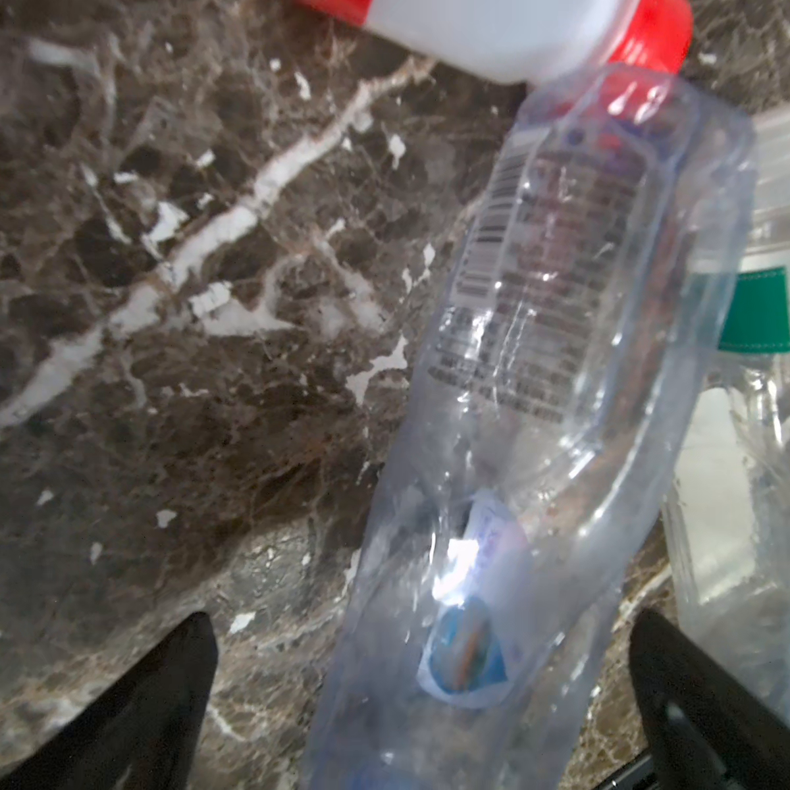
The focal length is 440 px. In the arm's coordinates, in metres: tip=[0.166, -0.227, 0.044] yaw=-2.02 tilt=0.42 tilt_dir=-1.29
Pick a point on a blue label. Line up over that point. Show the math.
Blue label: at (471, 650)
Where the gripper would land: (385, 553)
Error right in the image ≈ 0.003 m
Error up in the image ≈ 0.010 m, after correcting for the viewing angle (in raw pixels, the point is below the landing spot)
Image right, in the arm's axes = (cos(yaw), sin(yaw)) = (cos(-2.02), sin(-2.02)) = (-0.434, -0.901)
Image up, in the arm's axes = (-sin(yaw), cos(yaw)) = (0.901, -0.434)
Move = error right × image right + error up × image up = 0.003 × (-0.434, -0.901) + 0.010 × (0.901, -0.434) = (0.008, -0.007) m
Target = tip + move = (0.166, -0.227) + (0.008, -0.007) = (0.174, -0.234) m
Length of the move = √(0.008² + (-0.007)²) = 0.011 m
Lined up already (within 0.02 m)? 0.011 < 0.02, so yes
